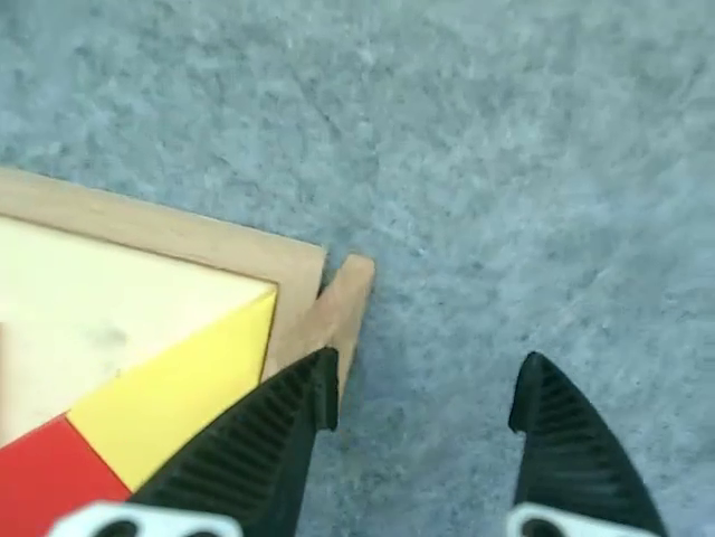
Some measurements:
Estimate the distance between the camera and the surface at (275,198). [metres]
0.127
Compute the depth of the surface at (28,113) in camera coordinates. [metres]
0.123
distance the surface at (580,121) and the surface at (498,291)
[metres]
0.045
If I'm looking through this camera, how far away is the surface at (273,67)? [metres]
0.118
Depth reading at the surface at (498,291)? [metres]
0.130
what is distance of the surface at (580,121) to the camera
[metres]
0.119
